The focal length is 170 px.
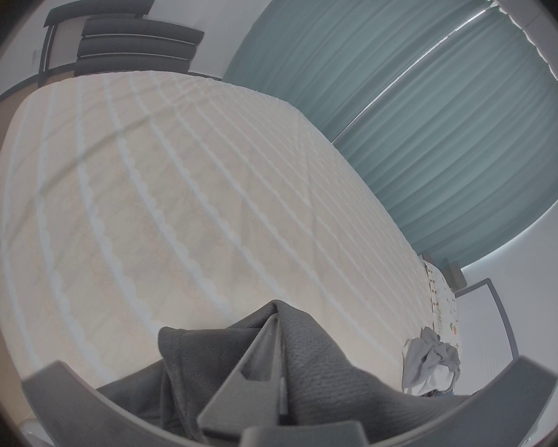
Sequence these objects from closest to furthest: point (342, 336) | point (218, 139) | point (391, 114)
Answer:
point (342, 336) < point (218, 139) < point (391, 114)

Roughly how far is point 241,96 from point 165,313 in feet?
2.608

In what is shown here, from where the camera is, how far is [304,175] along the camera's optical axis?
19.82 inches

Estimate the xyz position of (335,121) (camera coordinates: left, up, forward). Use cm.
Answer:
(-47.5, 89.2, 126.7)

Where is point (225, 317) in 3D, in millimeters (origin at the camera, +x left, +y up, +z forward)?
(67, -113, 181)

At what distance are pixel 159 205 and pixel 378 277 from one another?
567 mm

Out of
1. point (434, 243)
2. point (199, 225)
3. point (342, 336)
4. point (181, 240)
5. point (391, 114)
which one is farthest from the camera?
point (434, 243)

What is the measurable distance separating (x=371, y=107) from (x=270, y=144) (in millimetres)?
1183

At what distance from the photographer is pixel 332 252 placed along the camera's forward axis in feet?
1.224

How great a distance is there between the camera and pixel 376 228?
66.6 centimetres

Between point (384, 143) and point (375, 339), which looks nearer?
point (375, 339)

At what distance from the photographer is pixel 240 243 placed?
0.251m

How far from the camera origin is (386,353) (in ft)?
0.948

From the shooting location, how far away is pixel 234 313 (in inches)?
7.47

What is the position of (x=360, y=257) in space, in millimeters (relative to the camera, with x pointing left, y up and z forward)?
(-233, -96, 441)

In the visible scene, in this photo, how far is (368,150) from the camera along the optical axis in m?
1.228

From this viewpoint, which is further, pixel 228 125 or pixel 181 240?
pixel 228 125

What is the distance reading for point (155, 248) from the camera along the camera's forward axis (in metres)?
0.176

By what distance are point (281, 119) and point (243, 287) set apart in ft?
2.469

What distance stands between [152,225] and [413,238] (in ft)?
5.792

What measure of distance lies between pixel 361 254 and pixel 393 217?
46.16 inches

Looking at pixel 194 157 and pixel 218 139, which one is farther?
pixel 218 139

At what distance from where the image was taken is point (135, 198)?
190 mm
